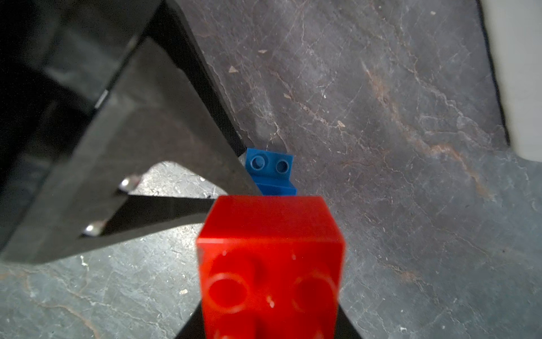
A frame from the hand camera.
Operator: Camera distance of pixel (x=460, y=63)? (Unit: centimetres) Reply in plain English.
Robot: The distance between the lens and pixel (x=460, y=63) is 15.4 centimetres.
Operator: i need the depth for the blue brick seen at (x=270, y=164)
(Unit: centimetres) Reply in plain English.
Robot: The distance from the camera to the blue brick seen at (x=270, y=164) is 12.6 centimetres.
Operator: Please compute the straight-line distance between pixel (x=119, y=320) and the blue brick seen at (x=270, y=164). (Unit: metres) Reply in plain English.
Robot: In the real scene, pixel (x=119, y=320) and the blue brick seen at (x=270, y=164) are separated by 0.166 metres, point to point.
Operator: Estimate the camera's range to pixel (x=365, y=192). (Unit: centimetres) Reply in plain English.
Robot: The distance between the lens and pixel (x=365, y=192) is 16.0 centimetres.
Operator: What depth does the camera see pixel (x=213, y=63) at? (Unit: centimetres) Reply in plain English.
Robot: The camera is separated from pixel (x=213, y=63) by 13.0 centimetres.
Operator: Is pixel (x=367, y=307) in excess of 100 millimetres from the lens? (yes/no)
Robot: yes
